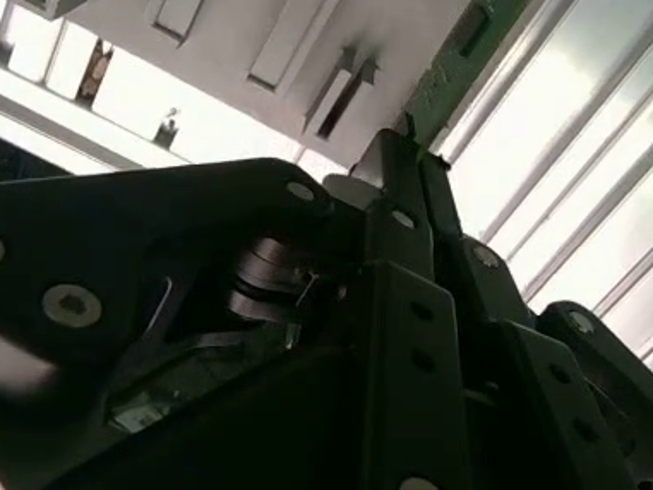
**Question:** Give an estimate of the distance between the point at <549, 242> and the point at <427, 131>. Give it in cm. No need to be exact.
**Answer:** approximately 19 cm

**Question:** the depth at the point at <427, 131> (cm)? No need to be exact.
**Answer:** approximately 17 cm

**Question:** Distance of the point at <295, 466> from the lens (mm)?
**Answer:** approximately 74 mm

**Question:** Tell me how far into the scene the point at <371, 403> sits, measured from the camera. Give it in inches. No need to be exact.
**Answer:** approximately 3 in

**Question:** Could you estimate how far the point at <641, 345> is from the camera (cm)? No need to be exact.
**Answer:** approximately 37 cm

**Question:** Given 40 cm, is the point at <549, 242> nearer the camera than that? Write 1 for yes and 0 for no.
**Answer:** 1

